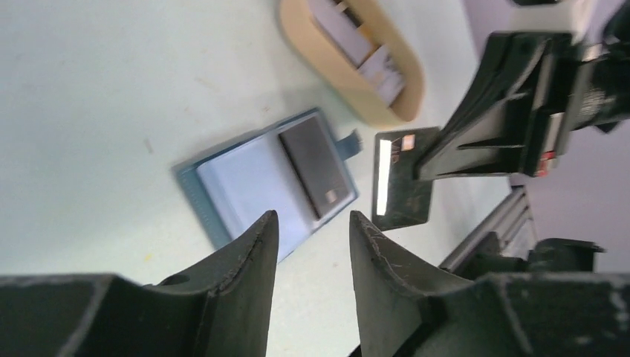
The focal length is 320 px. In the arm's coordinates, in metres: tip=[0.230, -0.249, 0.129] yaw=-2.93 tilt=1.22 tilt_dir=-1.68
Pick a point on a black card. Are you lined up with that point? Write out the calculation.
Black card: pixel (401, 195)
Going straight down, the gripper lands at: (211, 229)
Error right in the image: about 0.117 m
Error up in the image: about 0.028 m
Image right, in the arm's axes = (cos(yaw), sin(yaw)) = (cos(-2.93), sin(-2.93)) = (-0.978, -0.210)
Image up, in the arm's axes = (-sin(yaw), cos(yaw)) = (0.210, -0.978)
Move = error right * image right + error up * image up = 0.117 * (-0.978, -0.210) + 0.028 * (0.210, -0.978) = (-0.109, -0.052) m
Goal = tip + move = (0.230, -0.249) + (-0.109, -0.052) = (0.121, -0.301) m
Length of the move = sqrt((-0.109)^2 + (-0.052)^2) = 0.121 m
Lined up (within 0.02 m)? 0.121 >= 0.02, so no
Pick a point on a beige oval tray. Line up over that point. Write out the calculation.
Beige oval tray: pixel (313, 44)
Going straight down, the gripper lands at: (211, 229)
Error right in the image: about 0.071 m
Error up in the image: about 0.169 m
Image right, in the arm's axes = (cos(yaw), sin(yaw)) = (cos(-2.93), sin(-2.93)) = (-0.978, -0.210)
Image up, in the arm's axes = (-sin(yaw), cos(yaw)) = (0.210, -0.978)
Move = error right * image right + error up * image up = 0.071 * (-0.978, -0.210) + 0.169 * (0.210, -0.978) = (-0.034, -0.180) m
Goal = tip + move = (0.230, -0.249) + (-0.034, -0.180) = (0.196, -0.429) m
Length of the move = sqrt((-0.034)^2 + (-0.180)^2) = 0.183 m
Lined up before moving (within 0.02 m)? 0.183 >= 0.02, so no
